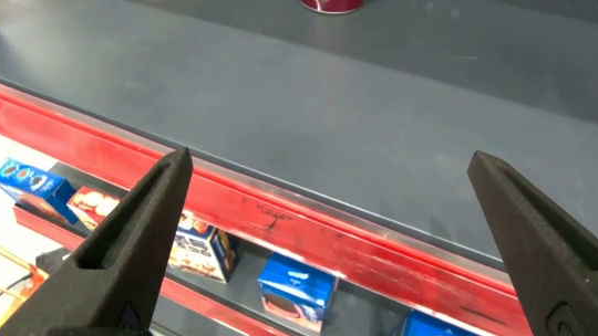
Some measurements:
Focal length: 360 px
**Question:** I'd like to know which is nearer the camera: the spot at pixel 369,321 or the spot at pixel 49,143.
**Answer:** spot at pixel 49,143

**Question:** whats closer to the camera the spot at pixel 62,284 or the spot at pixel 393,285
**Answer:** spot at pixel 62,284

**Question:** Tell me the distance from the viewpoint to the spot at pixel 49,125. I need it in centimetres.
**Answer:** 28.2

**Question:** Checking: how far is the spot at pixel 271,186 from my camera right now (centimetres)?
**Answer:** 24.3

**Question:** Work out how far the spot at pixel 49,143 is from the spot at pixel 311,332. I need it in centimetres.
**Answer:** 42.6

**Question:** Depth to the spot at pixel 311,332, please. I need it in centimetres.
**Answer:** 54.1

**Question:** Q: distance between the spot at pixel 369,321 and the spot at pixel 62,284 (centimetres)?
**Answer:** 53.9

